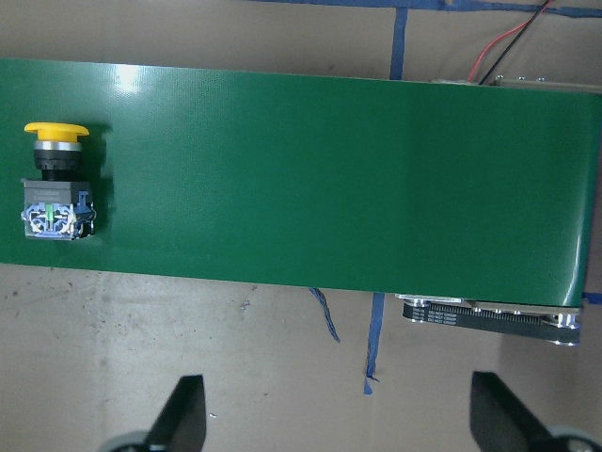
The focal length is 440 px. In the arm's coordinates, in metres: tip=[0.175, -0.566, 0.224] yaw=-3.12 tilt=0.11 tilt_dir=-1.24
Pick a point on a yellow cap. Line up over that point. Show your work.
Yellow cap: pixel (49, 131)
Going straight down, the gripper lands at: (326, 288)
Gap right in the picture ≈ -0.187 m
Gap up in the picture ≈ 0.124 m
Picture right, in the arm's axes = (cos(yaw), sin(yaw)) = (cos(-3.12), sin(-3.12)) = (-1.000, -0.022)
Picture up, in the arm's axes = (-sin(yaw), cos(yaw)) = (0.022, -1.000)
Move = gap right × picture right + gap up × picture up = -0.187 × (-1.000, -0.022) + 0.124 × (0.022, -1.000) = (0.190, -0.120) m
Target = tip + move = (0.175, -0.566) + (0.190, -0.120) = (0.365, -0.686) m
Length of the move = √(0.190² + (-0.120)²) = 0.225 m
Lined up before the move (within 0.02 m)? 0.225 ≥ 0.02, so no
